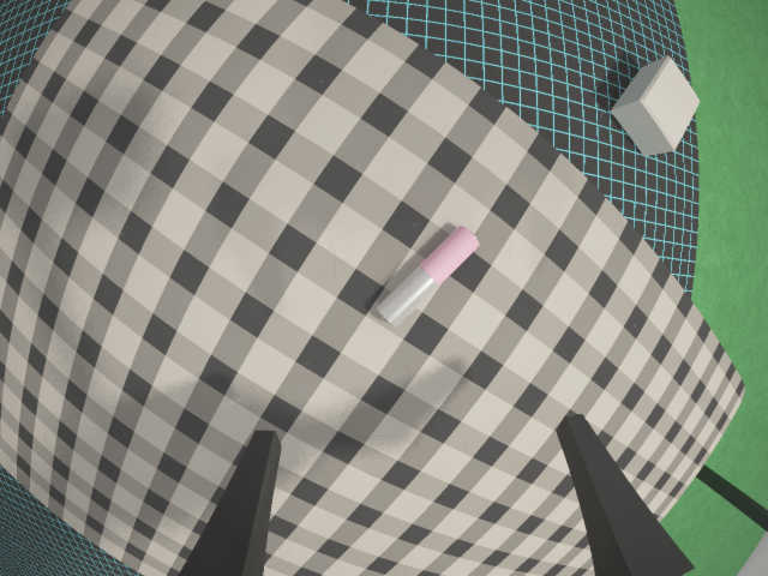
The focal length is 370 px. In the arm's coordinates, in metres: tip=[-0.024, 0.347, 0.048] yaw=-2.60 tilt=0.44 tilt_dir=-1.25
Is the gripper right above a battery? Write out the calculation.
Battery: pixel (427, 276)
Going straight down, the gripper lands at: (404, 385)
Offset right in the picture ≈ 0.008 m
Offset up in the picture ≈ 0.045 m
Picture right, in the arm's axes = (cos(yaw), sin(yaw)) = (cos(-2.60), sin(-2.60)) = (-0.857, -0.516)
Picture up, in the arm's axes = (-sin(yaw), cos(yaw)) = (0.516, -0.857)
Move = offset right × picture right + offset up × picture up = 0.008 × (-0.857, -0.516) + 0.045 × (0.516, -0.857) = (0.016, -0.043) m
Goal = tip + move = (-0.024, 0.347) + (0.016, -0.043) = (-0.008, 0.304) m
Distance to move = √(0.016² + (-0.043)²) = 0.046 m
Lined up (within 0.02 m)? 0.046 ≥ 0.02, so no
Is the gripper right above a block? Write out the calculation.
Block: pixel (657, 107)
Going straight down, the gripper lands at: (404, 385)
Offset right in the picture ≈ 0.114 m
Offset up in the picture ≈ 0.117 m
Picture right, in the arm's axes = (cos(yaw), sin(yaw)) = (cos(-2.60), sin(-2.60)) = (-0.857, -0.516)
Picture up, in the arm's axes = (-sin(yaw), cos(yaw)) = (0.516, -0.857)
Move = offset right × picture right + offset up × picture up = 0.114 × (-0.857, -0.516) + 0.117 × (0.516, -0.857) = (-0.037, -0.159) m
Goal = tip + move = (-0.024, 0.347) + (-0.037, -0.159) = (-0.061, 0.188) m
Distance to move = √((-0.037)² + (-0.159)²) = 0.163 m
Lined up (within 0.02 m)? 0.163 ≥ 0.02, so no
